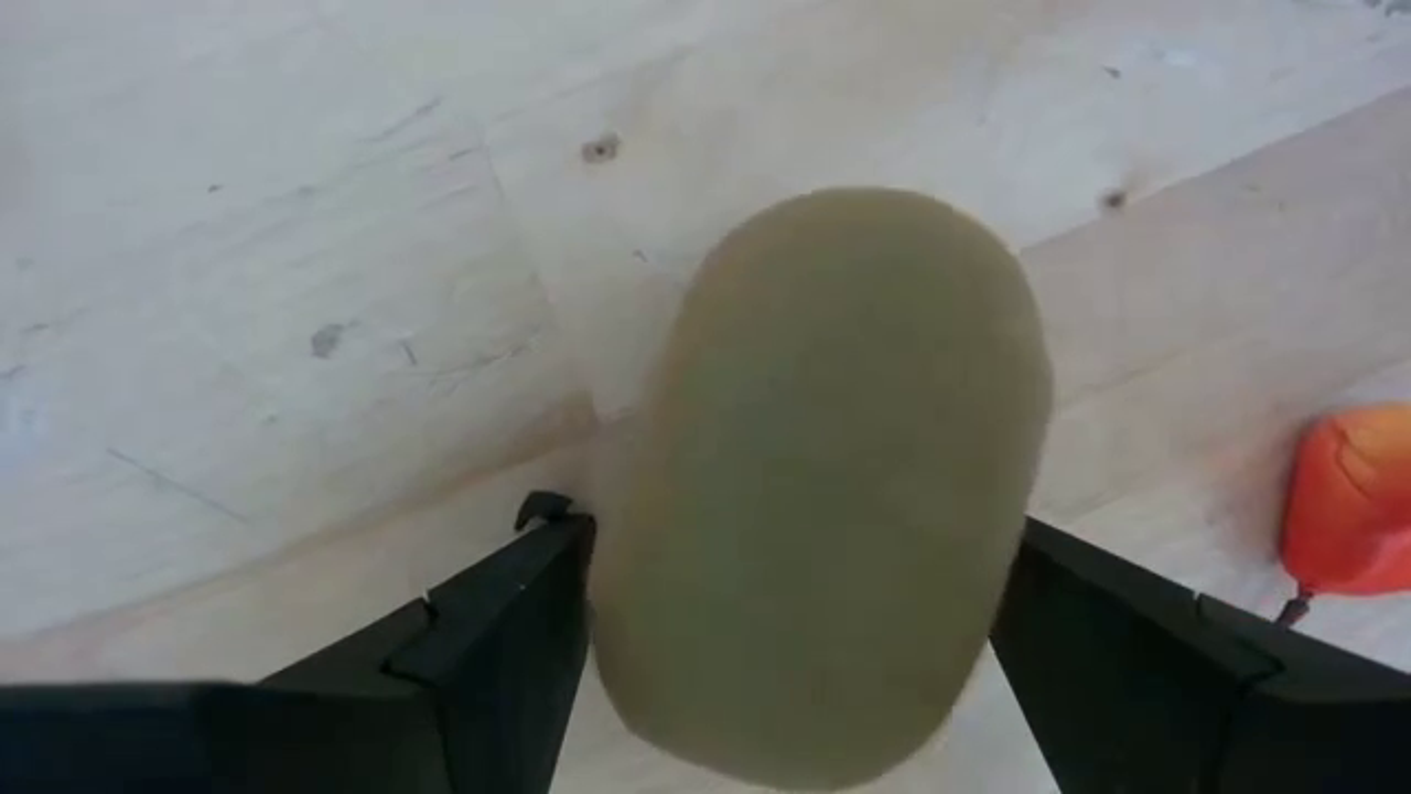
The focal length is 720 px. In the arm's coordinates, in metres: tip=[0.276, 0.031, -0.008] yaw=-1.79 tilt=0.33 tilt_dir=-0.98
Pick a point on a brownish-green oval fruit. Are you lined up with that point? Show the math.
Brownish-green oval fruit: pixel (821, 477)
Where the gripper would land: (776, 528)
Offset right in the image ≈ -0.004 m
Offset up in the image ≈ 0.014 m
Image right, in the arm's axes = (cos(yaw), sin(yaw)) = (cos(-1.79), sin(-1.79)) = (-0.217, -0.976)
Image up, in the arm's axes = (-sin(yaw), cos(yaw)) = (0.976, -0.217)
Move = offset right · image right + offset up · image up = -0.004 · (-0.217, -0.976) + 0.014 · (0.976, -0.217) = (0.015, 0.001) m
Goal = tip + move = (0.276, 0.031) + (0.015, 0.001) = (0.291, 0.032) m
Length of the move = √(0.015² + 0.001²) = 0.015 m
Lined up (within 0.02 m)? 0.015 < 0.02, so yes
